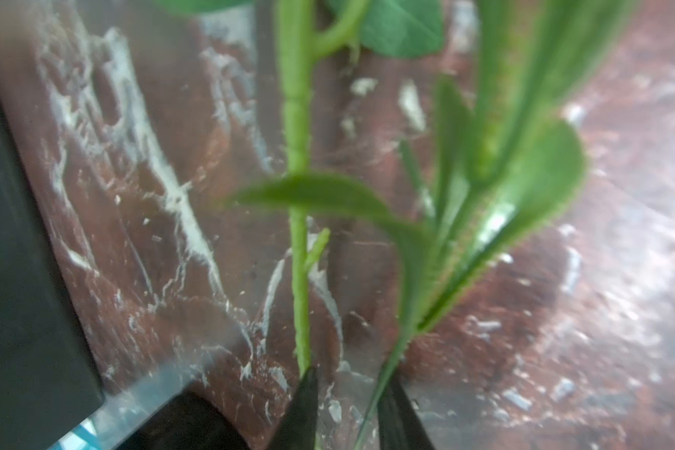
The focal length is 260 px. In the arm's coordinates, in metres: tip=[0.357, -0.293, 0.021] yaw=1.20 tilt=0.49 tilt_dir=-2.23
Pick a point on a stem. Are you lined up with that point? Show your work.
Stem: pixel (337, 35)
Spot straight below the gripper: (356, 362)
Error right in the picture ≈ -0.004 m
Error up in the picture ≈ 0.101 m
Picture right, in the arm's axes = (cos(yaw), sin(yaw)) = (cos(1.20), sin(1.20)) = (0.362, 0.932)
Picture up, in the arm's axes = (-sin(yaw), cos(yaw)) = (-0.932, 0.362)
Move = error right · picture right + error up · picture up = -0.004 · (0.362, 0.932) + 0.101 · (-0.932, 0.362) = (-0.096, 0.033) m
Goal = tip + move = (0.357, -0.293) + (-0.096, 0.033) = (0.261, -0.260) m
Length of the move = √((-0.096)² + 0.033²) = 0.102 m
Lined up (within 0.02 m)? 0.102 ≥ 0.02, so no
